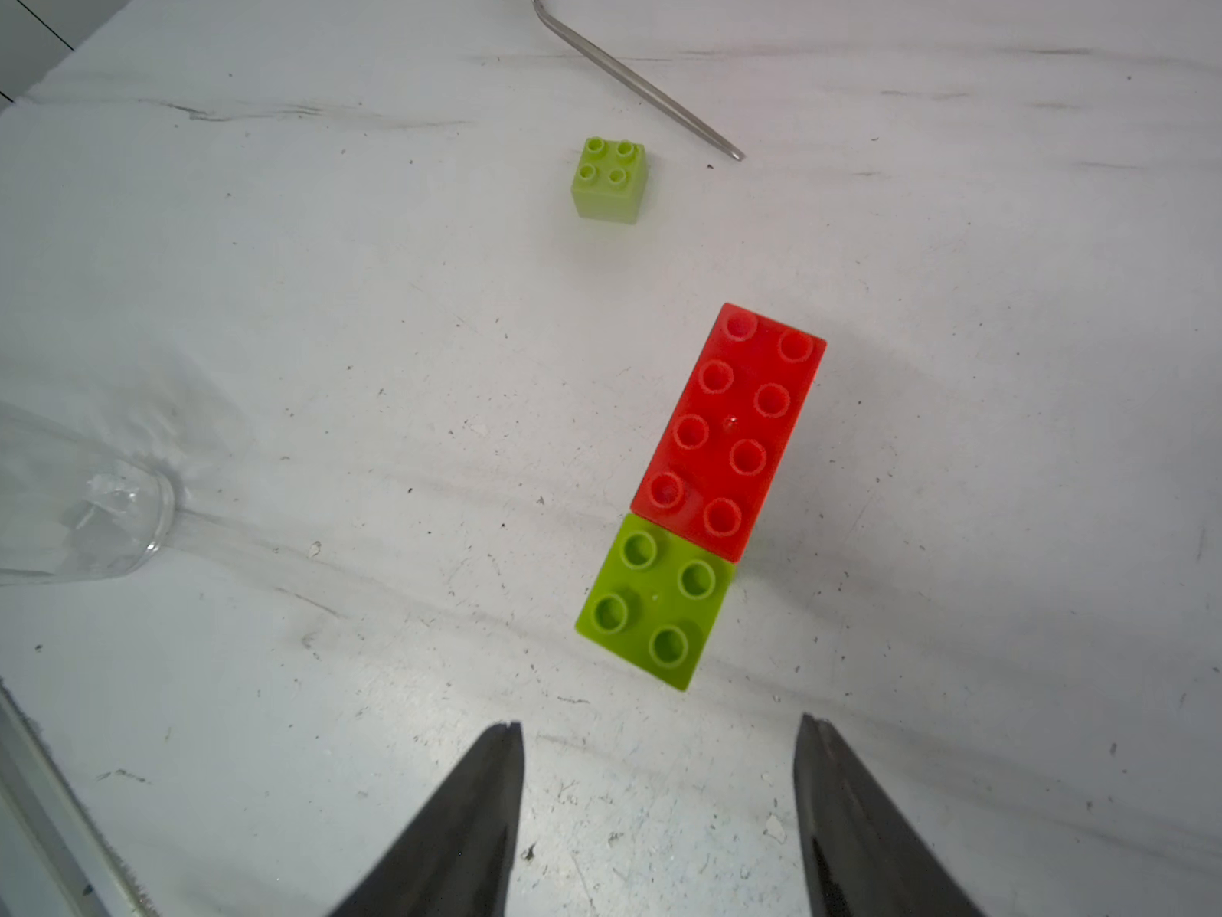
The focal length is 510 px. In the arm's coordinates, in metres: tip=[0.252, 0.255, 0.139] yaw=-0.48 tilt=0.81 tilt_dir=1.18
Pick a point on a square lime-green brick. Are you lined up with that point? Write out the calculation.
Square lime-green brick: at (659, 605)
Spot straight below the gripper: (687, 700)
Gap right in the image: about -0.003 m
Gap up in the image: about 0.027 m
Image right, in the arm's axes = (cos(yaw), sin(yaw)) = (cos(-0.48), sin(-0.48)) = (0.887, -0.462)
Image up, in the arm's axes = (-sin(yaw), cos(yaw)) = (0.462, 0.887)
Move = gap right * image right + gap up * image up = -0.003 * (0.887, -0.462) + 0.027 * (0.462, 0.887) = (0.010, 0.025) m
New position = tip + move = (0.252, 0.255) + (0.010, 0.025) = (0.262, 0.280) m
Distance to move = sqrt(0.010^2 + 0.025^2) = 0.027 m
Lined up (within 0.02 m)? 0.027 >= 0.02, so no
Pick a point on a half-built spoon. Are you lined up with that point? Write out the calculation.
Half-built spoon: at (726, 431)
Spot straight below the gripper: (687, 700)
Gap right in the image: about 0.016 m
Gap up in the image: about 0.069 m
Image right, in the arm's axes = (cos(yaw), sin(yaw)) = (cos(-0.48), sin(-0.48)) = (0.887, -0.462)
Image up, in the arm's axes = (-sin(yaw), cos(yaw)) = (0.462, 0.887)
Move = gap right * image right + gap up * image up = 0.016 * (0.887, -0.462) + 0.069 * (0.462, 0.887) = (0.046, 0.054) m
New position = tip + move = (0.252, 0.255) + (0.046, 0.054) = (0.298, 0.309) m
Distance to move = sqrt(0.046^2 + 0.054^2) = 0.071 m
Lined up (within 0.02 m)? 0.071 >= 0.02, so no
